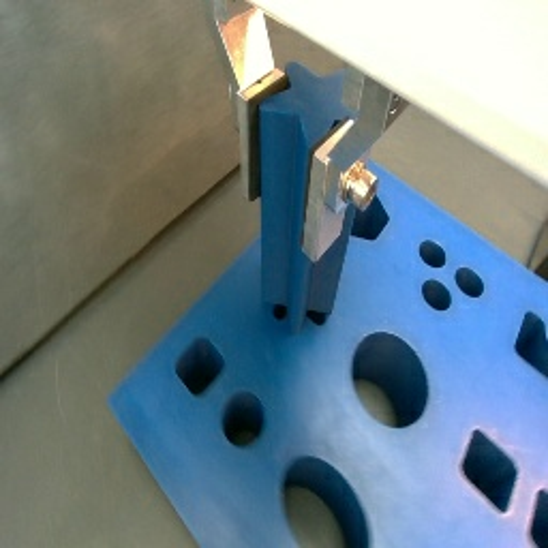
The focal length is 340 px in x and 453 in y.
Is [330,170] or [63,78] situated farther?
[63,78]

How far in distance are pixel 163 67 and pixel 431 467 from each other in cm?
29.3

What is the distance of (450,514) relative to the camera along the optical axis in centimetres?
15.4

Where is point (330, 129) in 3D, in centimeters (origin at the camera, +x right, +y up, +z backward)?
(2.3, 4.1, -12.3)

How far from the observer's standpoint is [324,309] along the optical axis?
0.627 feet

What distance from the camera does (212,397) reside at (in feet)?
0.58

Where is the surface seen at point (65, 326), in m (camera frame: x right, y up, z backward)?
(-0.151, -0.028, -0.249)

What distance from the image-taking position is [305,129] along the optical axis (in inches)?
4.83

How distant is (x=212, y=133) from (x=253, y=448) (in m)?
0.23

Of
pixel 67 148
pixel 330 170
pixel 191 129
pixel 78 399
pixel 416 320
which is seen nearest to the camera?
pixel 330 170

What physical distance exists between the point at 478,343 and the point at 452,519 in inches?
3.14

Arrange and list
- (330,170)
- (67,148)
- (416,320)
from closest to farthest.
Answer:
(330,170), (416,320), (67,148)

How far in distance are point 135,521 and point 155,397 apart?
0.06 meters

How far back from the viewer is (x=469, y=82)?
6.7 cm

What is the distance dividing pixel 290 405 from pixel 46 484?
153mm

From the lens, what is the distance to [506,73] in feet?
0.21

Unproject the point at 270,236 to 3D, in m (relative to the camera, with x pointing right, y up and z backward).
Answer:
(0.002, 0.015, -0.163)

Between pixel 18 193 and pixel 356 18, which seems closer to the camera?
pixel 356 18

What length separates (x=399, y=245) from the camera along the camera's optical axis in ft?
0.76

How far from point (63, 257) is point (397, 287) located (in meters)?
0.23

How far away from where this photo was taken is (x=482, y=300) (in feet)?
0.69

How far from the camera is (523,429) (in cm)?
17.4

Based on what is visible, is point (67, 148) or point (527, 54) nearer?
point (527, 54)
